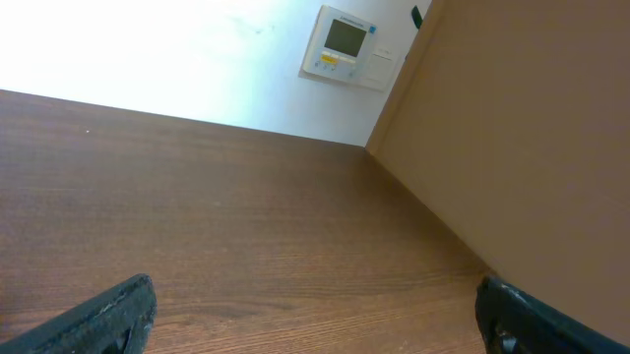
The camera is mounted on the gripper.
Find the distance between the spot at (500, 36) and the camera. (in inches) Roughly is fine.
22
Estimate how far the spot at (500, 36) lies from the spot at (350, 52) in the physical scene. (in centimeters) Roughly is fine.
27
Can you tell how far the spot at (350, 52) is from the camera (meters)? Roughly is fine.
0.65
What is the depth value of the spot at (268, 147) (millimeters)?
618
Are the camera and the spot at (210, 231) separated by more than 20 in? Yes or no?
No.
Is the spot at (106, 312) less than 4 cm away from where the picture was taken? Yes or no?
No.
